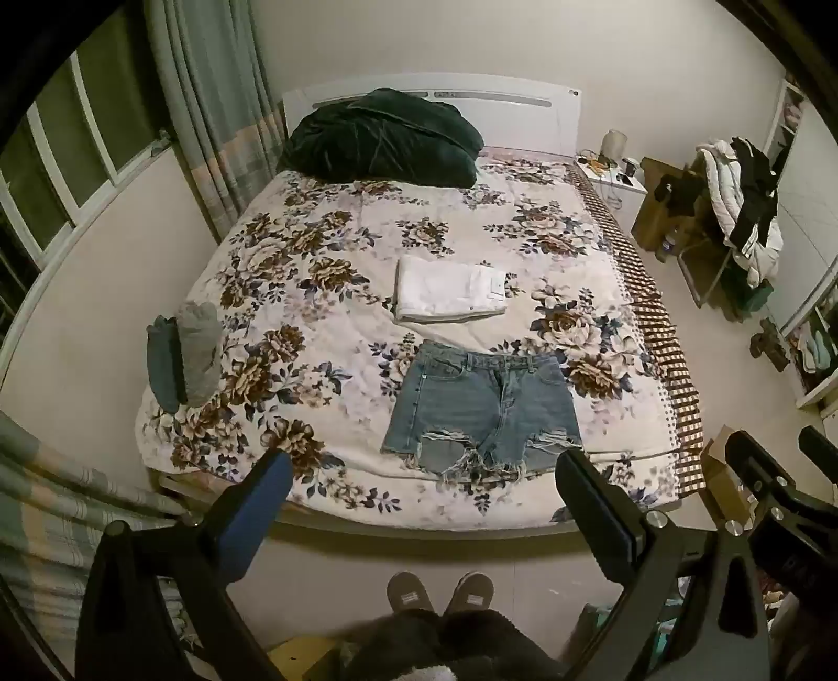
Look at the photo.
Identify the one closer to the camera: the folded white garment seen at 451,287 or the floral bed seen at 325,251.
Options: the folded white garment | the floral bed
the folded white garment
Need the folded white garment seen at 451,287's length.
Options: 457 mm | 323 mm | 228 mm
323 mm
